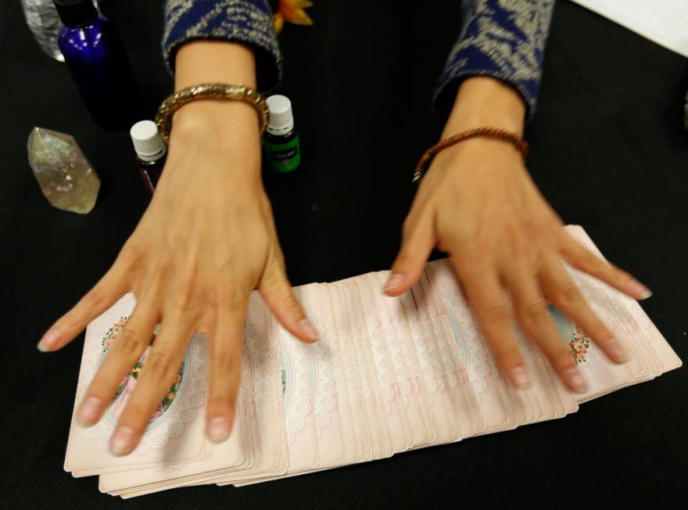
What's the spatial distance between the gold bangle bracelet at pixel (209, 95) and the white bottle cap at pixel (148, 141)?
59 millimeters.

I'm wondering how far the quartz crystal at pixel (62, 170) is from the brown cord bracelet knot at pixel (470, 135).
273 millimeters.

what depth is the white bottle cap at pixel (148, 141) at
391 millimeters.

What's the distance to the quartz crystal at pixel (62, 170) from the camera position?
423 millimeters.

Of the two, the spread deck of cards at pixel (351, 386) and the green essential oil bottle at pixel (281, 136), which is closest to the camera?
The spread deck of cards.

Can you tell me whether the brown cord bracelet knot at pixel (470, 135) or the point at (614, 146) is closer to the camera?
The brown cord bracelet knot at pixel (470, 135).

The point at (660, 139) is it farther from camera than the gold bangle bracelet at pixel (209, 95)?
Yes.

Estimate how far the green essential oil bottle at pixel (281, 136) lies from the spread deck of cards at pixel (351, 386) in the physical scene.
177 millimeters.

